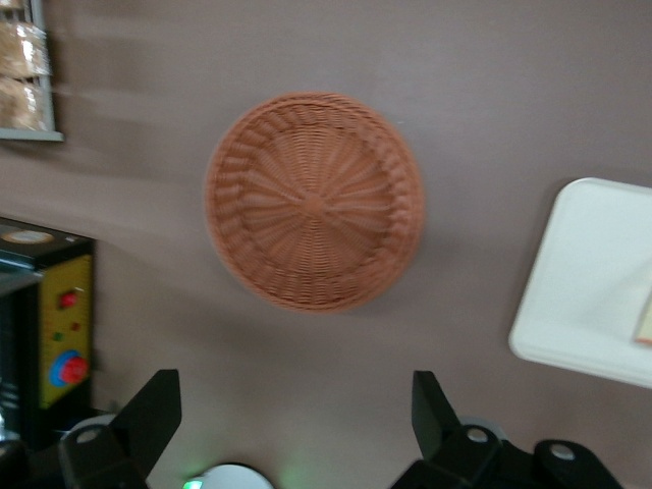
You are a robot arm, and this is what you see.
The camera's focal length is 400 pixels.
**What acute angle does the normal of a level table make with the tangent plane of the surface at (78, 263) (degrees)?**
3

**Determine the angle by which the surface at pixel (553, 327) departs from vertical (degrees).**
90

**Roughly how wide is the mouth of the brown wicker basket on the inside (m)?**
0.276

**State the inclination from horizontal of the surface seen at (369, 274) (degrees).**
46

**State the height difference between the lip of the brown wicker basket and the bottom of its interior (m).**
0.049

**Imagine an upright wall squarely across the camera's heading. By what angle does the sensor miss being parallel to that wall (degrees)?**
74

